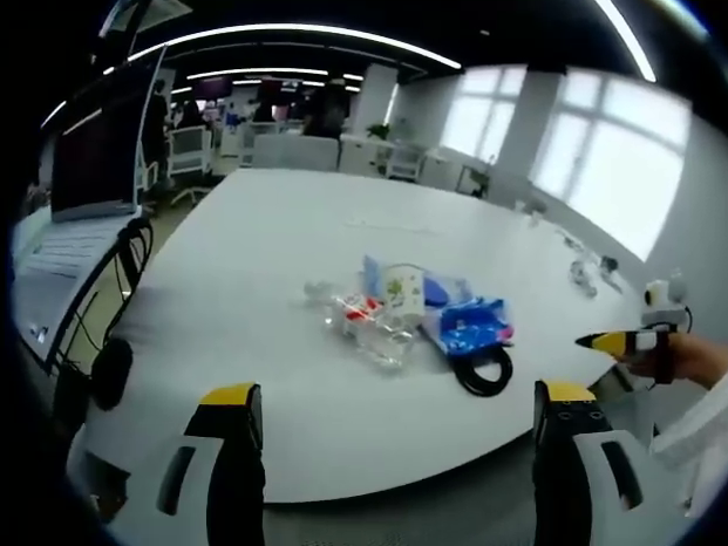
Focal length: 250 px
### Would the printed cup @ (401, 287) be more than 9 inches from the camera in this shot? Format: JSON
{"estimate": true}

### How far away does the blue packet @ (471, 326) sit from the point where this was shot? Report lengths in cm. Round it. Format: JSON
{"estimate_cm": 35}

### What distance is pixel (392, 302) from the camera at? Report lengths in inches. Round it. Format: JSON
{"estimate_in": 14}

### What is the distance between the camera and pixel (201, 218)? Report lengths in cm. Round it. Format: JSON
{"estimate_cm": 56}

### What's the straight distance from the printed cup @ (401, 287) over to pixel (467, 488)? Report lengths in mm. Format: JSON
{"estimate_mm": 285}

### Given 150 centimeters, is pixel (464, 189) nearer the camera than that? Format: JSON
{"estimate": false}

